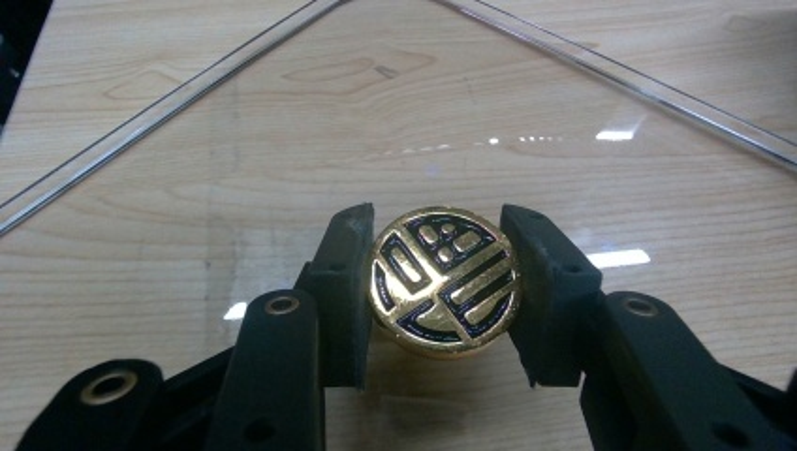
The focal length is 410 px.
<question>Grasp planning: width of the gold knob? Round it.</question>
<answer>3cm</answer>
